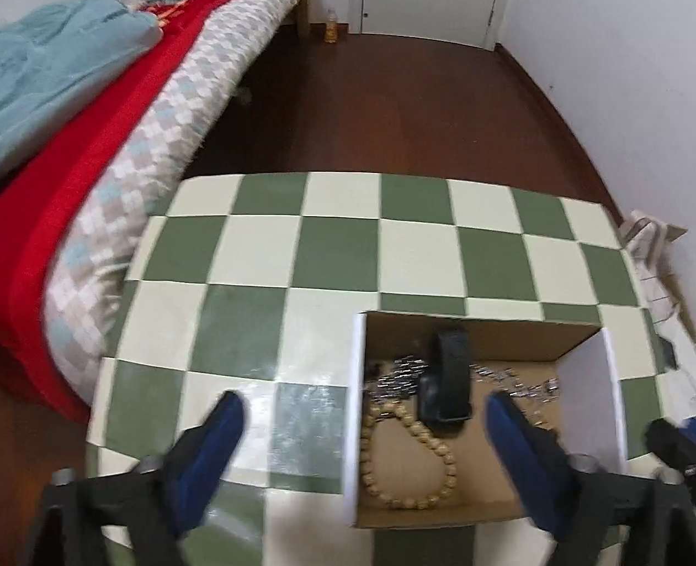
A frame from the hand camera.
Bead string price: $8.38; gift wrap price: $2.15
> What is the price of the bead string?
$8.38
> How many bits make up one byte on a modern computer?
Eight bits
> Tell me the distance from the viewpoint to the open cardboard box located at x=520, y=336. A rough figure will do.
8 in
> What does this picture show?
An open box holding a beaded loop, metal chains and a black band-like item sits on a green-and-cream checkered surface, with a bed and a dark reddish floor behind it and gripper fingers in the foreground.
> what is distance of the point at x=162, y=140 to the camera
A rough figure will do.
16 in
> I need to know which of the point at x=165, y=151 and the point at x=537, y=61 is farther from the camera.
the point at x=537, y=61
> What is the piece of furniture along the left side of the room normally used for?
Sleeping or resting
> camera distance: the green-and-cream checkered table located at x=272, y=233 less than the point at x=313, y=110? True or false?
true
